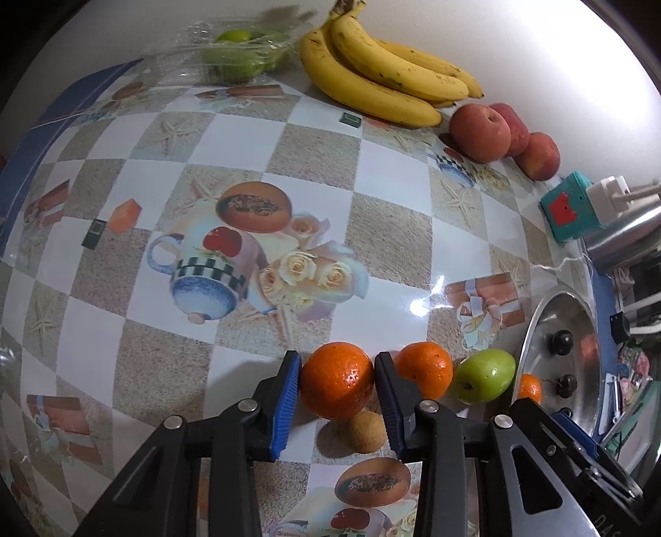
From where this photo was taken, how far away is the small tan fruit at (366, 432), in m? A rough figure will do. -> Its depth is about 0.12 meters.
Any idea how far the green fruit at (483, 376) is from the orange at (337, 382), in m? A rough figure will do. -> About 0.09 meters.
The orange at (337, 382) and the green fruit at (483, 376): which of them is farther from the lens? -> Looks like the green fruit.
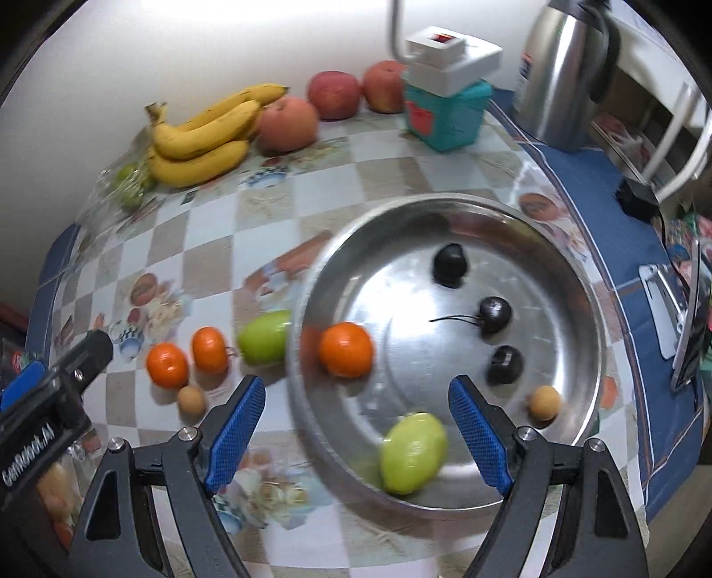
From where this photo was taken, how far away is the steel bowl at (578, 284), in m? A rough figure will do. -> Its depth is about 0.16 meters.
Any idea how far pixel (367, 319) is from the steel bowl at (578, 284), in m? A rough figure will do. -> About 0.17 meters.
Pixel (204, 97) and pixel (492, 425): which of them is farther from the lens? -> Looks like pixel (204, 97).
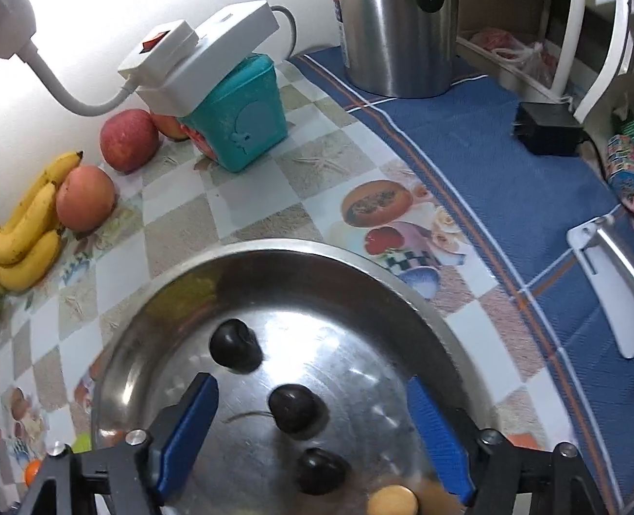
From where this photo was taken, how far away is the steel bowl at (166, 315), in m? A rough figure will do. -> Its depth is about 0.17 meters.
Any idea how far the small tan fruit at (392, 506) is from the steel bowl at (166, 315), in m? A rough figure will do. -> About 0.17 meters.
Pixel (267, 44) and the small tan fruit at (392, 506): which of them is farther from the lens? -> Looks like pixel (267, 44).
